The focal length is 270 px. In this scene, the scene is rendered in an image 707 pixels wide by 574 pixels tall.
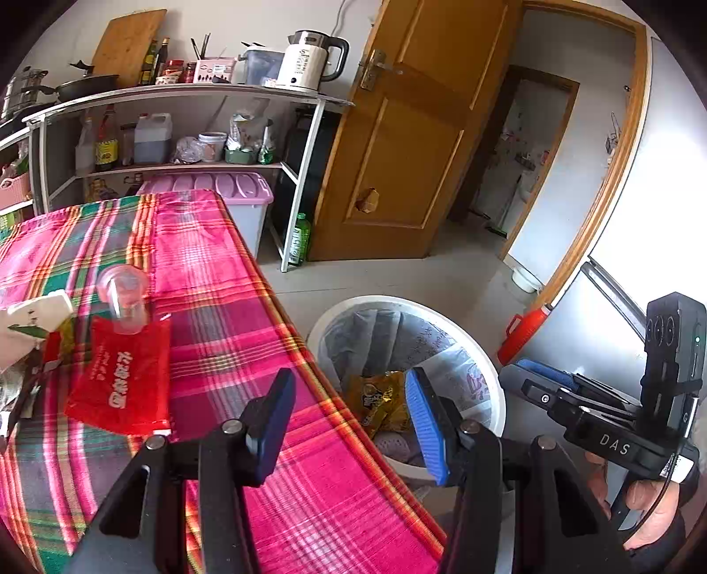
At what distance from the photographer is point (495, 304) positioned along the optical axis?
1543 mm

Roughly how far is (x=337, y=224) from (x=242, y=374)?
1.094 metres

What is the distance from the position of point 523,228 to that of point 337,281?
1876 millimetres

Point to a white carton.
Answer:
(36,316)

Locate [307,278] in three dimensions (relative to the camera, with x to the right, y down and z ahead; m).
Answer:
(-0.181, -0.110, 1.168)

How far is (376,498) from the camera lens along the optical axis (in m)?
0.132

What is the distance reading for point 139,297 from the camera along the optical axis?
163mm

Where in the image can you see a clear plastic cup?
(124,300)

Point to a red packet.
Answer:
(119, 389)

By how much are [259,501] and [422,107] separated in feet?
4.311

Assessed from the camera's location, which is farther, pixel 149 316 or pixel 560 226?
pixel 560 226

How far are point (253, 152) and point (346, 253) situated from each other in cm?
66.0

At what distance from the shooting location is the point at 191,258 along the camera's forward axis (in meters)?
0.249

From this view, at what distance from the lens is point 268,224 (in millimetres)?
1324

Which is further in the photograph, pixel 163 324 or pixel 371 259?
pixel 371 259

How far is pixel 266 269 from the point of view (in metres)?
1.126

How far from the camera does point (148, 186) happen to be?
77.4 cm

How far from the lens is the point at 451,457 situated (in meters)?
0.065

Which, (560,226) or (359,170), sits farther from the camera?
(560,226)

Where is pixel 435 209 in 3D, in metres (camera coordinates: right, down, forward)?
(0.481, -0.531, 1.407)
